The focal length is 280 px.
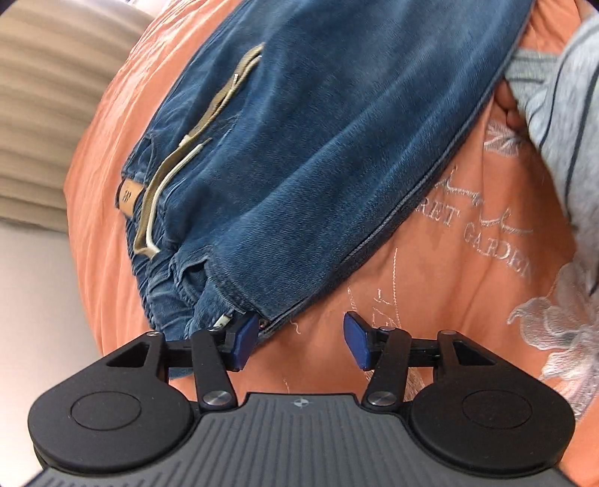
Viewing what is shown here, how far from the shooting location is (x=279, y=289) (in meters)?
0.15

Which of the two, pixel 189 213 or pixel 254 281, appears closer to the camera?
pixel 254 281

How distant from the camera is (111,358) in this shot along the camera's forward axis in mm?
70

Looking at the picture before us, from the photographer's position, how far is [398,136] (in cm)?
14.8

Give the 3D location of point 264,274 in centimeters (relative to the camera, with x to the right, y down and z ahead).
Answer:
(-2.3, 1.4, 15.3)

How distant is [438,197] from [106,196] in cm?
48.7

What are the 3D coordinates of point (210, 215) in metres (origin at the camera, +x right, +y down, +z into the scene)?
(-0.077, -0.027, 0.214)

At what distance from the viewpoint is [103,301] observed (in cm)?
34.0

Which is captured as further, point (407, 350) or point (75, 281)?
point (75, 281)

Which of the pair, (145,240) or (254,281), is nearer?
(254,281)

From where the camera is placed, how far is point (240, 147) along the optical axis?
0.20 metres

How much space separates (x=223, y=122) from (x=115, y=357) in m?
0.25

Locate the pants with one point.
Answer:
(318, 150)

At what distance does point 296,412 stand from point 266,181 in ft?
0.54

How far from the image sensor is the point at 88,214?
1.421ft

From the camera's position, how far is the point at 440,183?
0.14 meters

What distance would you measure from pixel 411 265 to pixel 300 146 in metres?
0.11

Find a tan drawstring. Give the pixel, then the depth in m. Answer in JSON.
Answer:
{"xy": [176, 169], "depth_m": 0.265}

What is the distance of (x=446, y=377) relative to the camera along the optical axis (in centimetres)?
6.3
